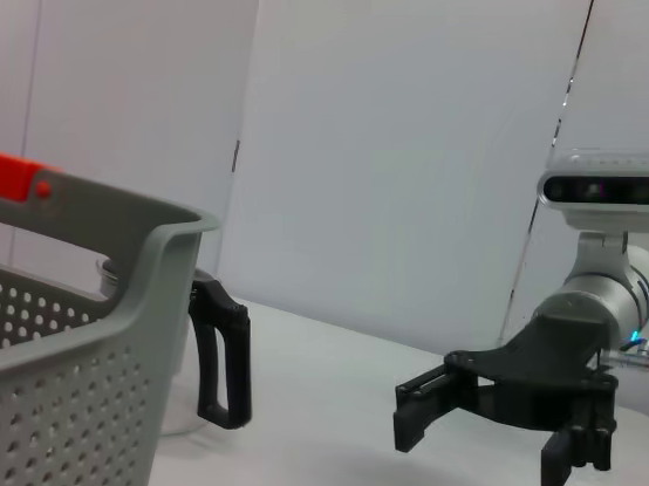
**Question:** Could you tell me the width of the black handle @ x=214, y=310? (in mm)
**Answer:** Something like 39 millimeters.

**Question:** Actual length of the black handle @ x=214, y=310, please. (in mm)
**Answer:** I make the black handle @ x=214, y=310 about 110 millimeters.

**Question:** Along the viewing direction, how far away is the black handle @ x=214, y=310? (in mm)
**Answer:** Looks like 507 millimeters.

